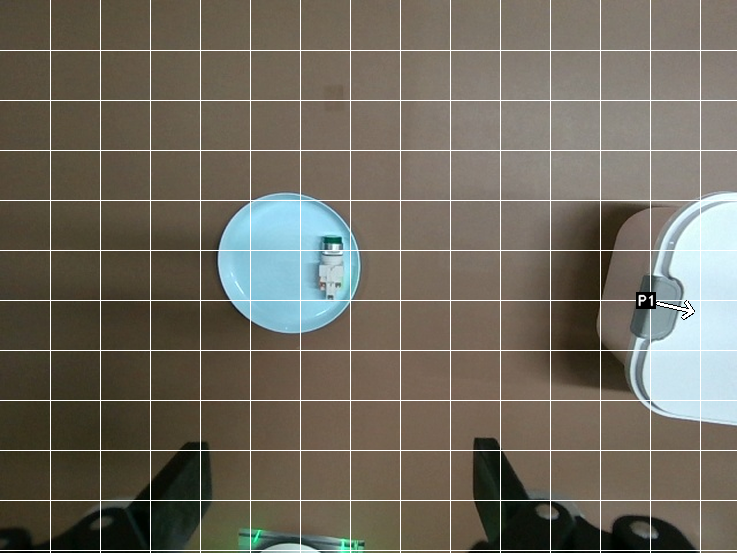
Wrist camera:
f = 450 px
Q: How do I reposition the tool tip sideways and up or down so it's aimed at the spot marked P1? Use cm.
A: Right by 33.1 cm, up by 0.8 cm.
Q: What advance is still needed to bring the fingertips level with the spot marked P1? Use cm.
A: Roughly 28.1 cm.
